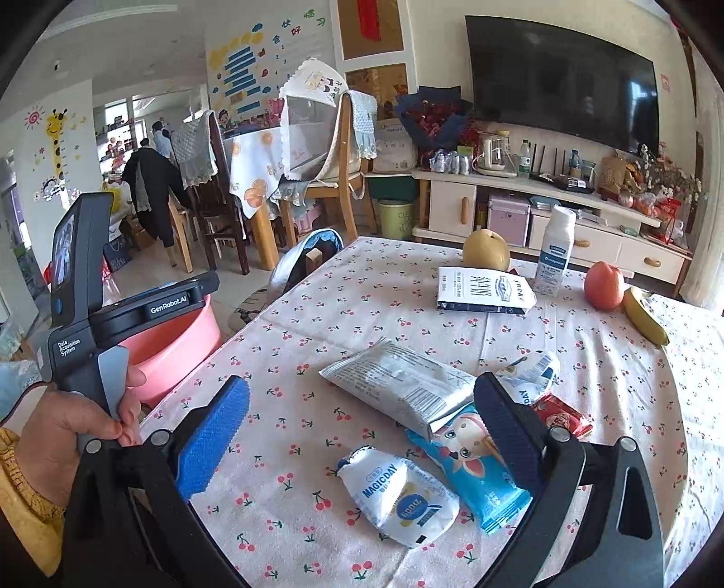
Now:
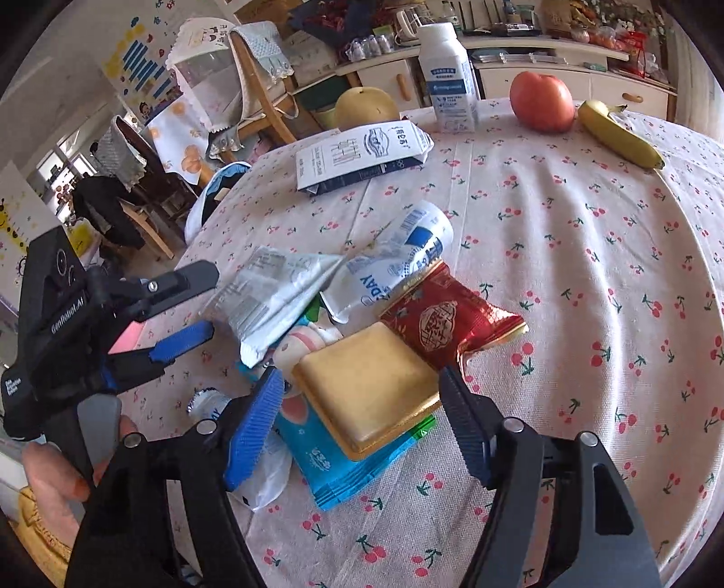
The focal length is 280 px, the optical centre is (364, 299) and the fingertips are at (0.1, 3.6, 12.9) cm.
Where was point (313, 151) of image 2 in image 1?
[455, 274]
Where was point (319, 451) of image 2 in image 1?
[495, 494]
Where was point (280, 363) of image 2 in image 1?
[463, 436]
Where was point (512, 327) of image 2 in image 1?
[589, 429]
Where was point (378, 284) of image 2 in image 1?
[529, 397]
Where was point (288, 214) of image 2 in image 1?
[417, 314]
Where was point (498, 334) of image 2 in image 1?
[585, 432]
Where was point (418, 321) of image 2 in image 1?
[545, 421]
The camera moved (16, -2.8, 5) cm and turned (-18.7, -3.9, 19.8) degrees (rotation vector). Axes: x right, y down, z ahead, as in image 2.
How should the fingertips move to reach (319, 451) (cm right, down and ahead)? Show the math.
Match in image 1: (495, 494)
Lens distortion: too large to triangulate
Depth by eye ≈ 12.2 cm
Right of the camera ≈ -2.2 cm
Down from the camera ≈ 7.5 cm
From the fingertips = (right, down, depth) - fingertips = (-2.2, 7.5, 12.2) - (0.1, 3.6, 12.9) = (-2.3, 3.9, -0.7) cm
Would the fingertips close on that exact spot? no
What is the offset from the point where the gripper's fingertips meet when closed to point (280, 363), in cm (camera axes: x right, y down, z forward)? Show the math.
Match in image 1: (463, 436)
Lens distortion: too large to triangulate
Depth by eye ≈ 15.5 cm
Right of the camera ≈ -4.9 cm
Down from the camera ≈ 3.8 cm
From the fingertips = (right, down, depth) - fingertips = (-4.9, 3.8, 15.5) - (0.1, 3.6, 12.9) = (-5.0, 0.2, 2.6) cm
Would the fingertips close on that exact spot? no
